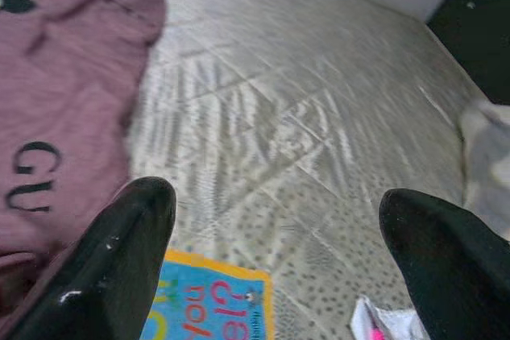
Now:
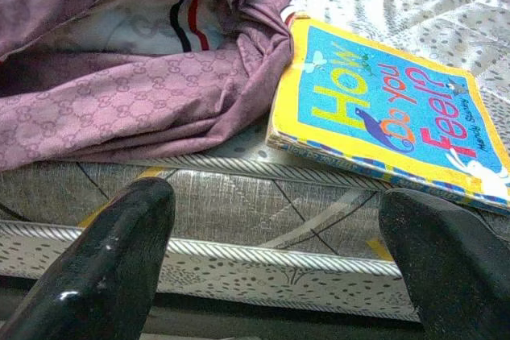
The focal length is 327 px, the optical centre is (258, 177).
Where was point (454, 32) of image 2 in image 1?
[268, 213]
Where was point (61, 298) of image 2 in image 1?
on the gripper
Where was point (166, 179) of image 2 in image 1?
out of view
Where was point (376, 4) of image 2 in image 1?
[210, 172]
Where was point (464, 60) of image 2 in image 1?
[270, 251]
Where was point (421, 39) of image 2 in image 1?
[239, 225]
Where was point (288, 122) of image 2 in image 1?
out of view
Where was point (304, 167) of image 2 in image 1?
out of view
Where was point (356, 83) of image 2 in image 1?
[156, 329]
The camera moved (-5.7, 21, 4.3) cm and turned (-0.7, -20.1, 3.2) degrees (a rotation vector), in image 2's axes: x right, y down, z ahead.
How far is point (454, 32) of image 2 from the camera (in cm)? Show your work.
In image 1: (268, 213)
Lens distortion: small
With the camera's turn undone = (268, 213) rotated by (0.7, 20.1, -3.2) degrees = (391, 208)
Parallax in y = 208 - 32 = 176 px
Pixels from centre = 208 - 177 = 31 px
Depth = (focal length * move down - pixels from centre * move ahead) / parallax = (327 * 21 - 31 * 4.3) / 176 = (6867 - 133.3) / 176 = 6733.7 / 176 = 38.3 cm
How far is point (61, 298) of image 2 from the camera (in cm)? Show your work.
In image 1: it moves with the camera, so can't triangulate
Depth ~ 5.3 cm
